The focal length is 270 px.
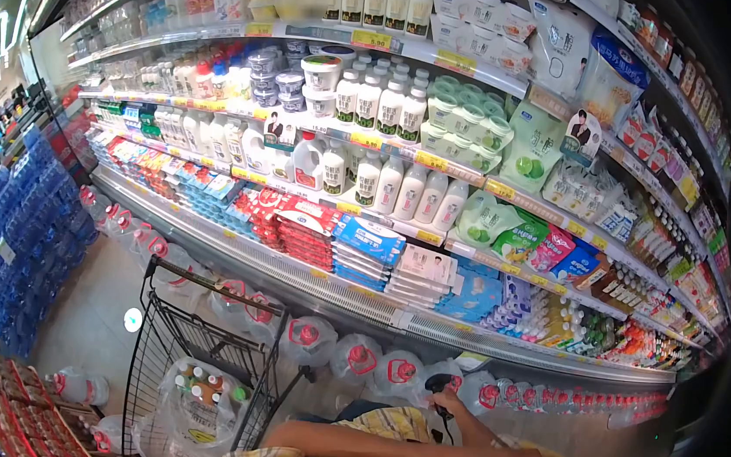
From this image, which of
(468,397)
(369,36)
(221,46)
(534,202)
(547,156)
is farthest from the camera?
(468,397)

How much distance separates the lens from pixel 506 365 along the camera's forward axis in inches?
42.41

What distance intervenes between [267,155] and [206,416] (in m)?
1.076

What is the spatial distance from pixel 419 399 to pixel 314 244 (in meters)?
0.883

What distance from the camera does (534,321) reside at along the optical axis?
3.487 ft

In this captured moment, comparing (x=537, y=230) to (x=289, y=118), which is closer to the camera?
(x=289, y=118)

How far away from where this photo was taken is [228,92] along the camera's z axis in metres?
0.738

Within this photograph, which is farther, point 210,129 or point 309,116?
point 210,129

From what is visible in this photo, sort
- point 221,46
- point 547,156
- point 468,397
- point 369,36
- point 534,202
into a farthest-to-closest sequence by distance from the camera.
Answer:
point 468,397
point 221,46
point 534,202
point 547,156
point 369,36

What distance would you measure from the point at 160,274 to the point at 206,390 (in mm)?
882

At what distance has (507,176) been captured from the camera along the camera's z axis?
2.204 feet

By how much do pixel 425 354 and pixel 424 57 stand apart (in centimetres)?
117.7

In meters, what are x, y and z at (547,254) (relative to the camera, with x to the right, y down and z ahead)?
(0.701, 0.100, 0.848)

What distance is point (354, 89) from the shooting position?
64.9cm

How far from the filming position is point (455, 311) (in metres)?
1.094

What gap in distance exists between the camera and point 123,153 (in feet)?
3.456

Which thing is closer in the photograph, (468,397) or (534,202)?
(534,202)

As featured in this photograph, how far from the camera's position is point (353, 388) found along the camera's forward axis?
120.3 cm

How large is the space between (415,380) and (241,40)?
164.0 centimetres

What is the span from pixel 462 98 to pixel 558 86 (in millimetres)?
273

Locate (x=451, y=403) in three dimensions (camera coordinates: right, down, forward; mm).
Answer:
(227, 437, 543)

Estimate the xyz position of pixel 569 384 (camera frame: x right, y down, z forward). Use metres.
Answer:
(1.280, 0.945, 1.056)

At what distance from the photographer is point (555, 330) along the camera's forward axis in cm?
102.8
